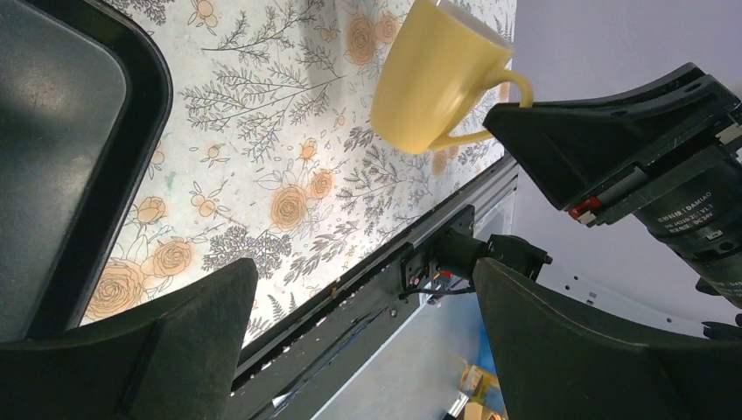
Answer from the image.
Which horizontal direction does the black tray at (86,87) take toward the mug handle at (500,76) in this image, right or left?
right

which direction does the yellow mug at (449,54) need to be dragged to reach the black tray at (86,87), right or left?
left

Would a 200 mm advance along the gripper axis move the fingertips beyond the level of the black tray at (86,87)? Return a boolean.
true

